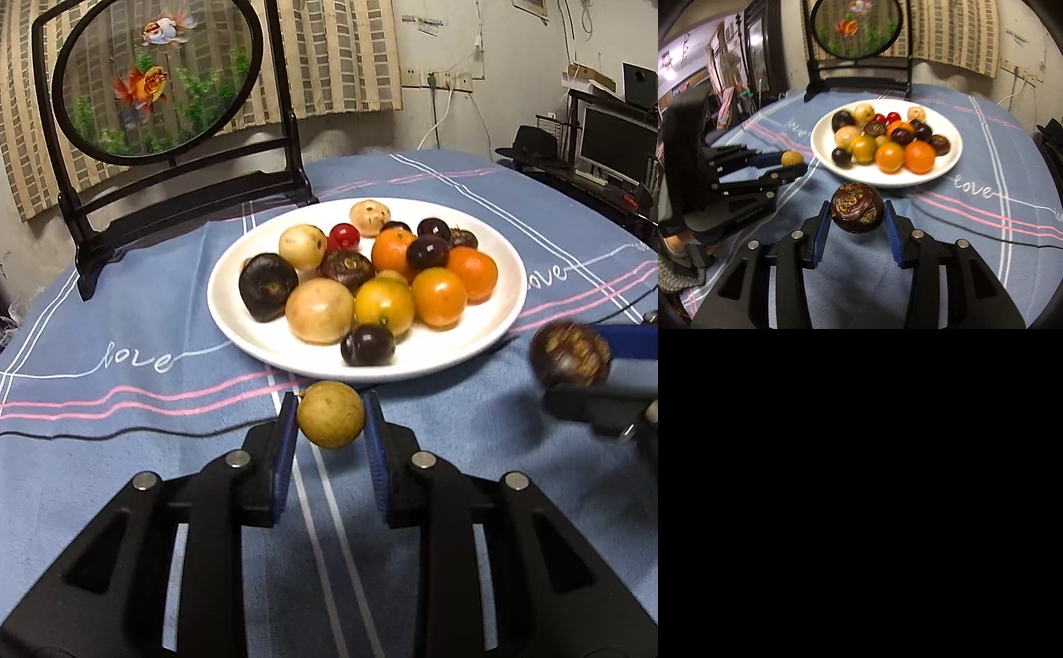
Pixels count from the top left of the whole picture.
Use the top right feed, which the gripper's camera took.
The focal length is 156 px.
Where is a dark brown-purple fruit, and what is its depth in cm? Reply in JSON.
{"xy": [857, 211], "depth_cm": 10.4}
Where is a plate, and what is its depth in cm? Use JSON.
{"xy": [949, 167], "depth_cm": 17.1}
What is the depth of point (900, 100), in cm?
43.6
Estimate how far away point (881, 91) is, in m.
0.50
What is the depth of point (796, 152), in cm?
17.8
